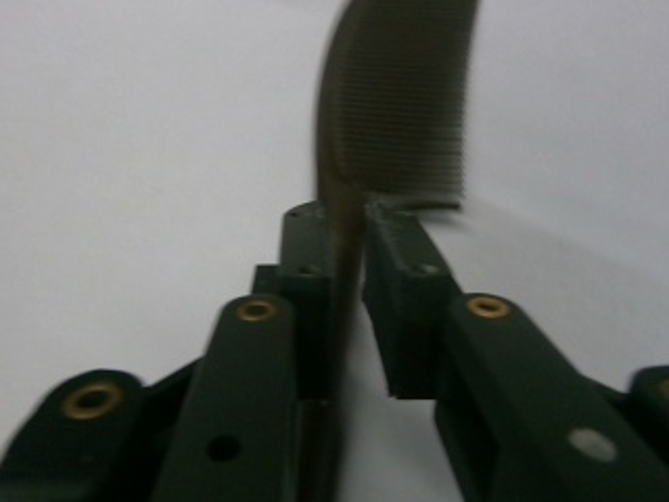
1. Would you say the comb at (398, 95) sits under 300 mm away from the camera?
yes
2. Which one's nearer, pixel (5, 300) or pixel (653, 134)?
pixel (653, 134)
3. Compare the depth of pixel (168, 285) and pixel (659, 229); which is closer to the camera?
pixel (659, 229)
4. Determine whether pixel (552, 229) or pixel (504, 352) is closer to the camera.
pixel (504, 352)
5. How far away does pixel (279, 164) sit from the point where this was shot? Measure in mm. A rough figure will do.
around 163 mm
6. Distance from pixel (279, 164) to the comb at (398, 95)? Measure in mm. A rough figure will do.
around 48 mm
